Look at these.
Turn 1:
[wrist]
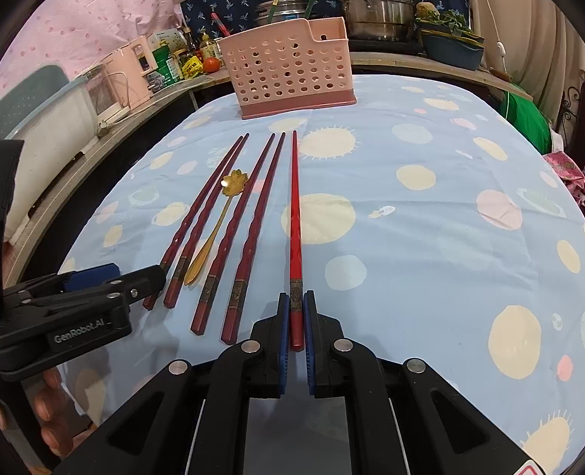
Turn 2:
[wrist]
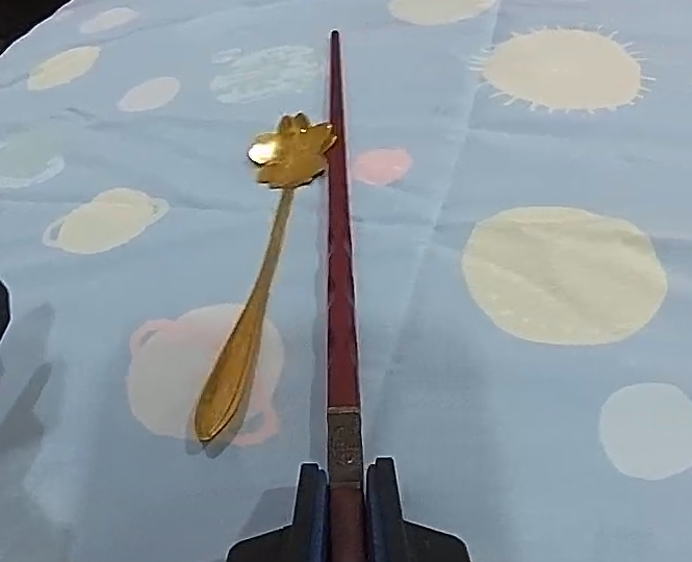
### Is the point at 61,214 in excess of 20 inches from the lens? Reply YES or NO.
NO

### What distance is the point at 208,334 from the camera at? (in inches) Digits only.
6.5

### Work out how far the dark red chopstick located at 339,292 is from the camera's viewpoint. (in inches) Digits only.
6.3

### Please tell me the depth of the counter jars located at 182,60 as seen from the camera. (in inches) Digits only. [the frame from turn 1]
29.7

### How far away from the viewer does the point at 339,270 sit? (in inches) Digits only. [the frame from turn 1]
5.4

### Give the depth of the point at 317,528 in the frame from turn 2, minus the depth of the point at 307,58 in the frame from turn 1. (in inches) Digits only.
-6.4

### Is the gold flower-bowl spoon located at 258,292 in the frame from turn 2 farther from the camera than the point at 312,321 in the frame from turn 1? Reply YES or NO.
YES

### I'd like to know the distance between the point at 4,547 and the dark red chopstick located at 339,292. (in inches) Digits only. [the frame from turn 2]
4.1

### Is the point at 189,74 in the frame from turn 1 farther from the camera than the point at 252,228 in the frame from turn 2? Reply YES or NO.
YES

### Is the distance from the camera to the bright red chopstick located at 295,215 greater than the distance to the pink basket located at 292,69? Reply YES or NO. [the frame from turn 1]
NO

